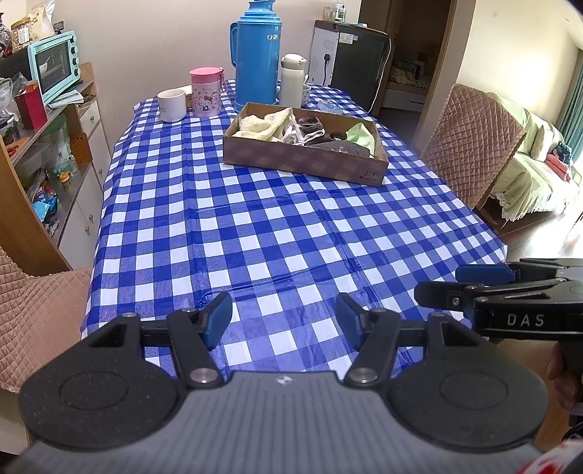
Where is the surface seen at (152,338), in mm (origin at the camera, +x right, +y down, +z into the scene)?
(-47, 39, 84)

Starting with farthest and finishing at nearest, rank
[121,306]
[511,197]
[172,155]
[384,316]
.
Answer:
1. [511,197]
2. [172,155]
3. [121,306]
4. [384,316]

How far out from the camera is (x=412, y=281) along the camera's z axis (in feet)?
1.27

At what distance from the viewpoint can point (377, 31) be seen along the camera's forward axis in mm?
1016

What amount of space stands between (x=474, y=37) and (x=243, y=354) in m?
2.47

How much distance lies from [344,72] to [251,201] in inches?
40.60

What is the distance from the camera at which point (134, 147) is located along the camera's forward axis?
587mm

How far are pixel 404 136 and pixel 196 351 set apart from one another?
303.3 centimetres

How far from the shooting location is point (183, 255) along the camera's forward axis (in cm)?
38.3

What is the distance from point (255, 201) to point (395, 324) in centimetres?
41.5

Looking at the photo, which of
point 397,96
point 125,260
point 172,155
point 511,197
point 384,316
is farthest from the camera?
point 397,96

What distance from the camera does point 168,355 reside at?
0.906 feet

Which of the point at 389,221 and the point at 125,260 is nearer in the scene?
the point at 125,260

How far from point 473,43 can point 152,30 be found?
223.3 cm

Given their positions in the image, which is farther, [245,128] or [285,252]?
[245,128]

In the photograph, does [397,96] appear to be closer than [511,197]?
No

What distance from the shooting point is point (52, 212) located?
27.33 inches

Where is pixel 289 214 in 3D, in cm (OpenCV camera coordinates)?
(0.9, -2.7, 46.2)

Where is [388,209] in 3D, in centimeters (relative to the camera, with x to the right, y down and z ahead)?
(20.4, -4.1, 50.2)

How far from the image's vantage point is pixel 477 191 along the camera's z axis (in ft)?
3.08

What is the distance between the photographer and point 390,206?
0.51 meters

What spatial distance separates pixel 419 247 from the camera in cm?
43.9

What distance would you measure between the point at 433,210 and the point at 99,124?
5.206ft
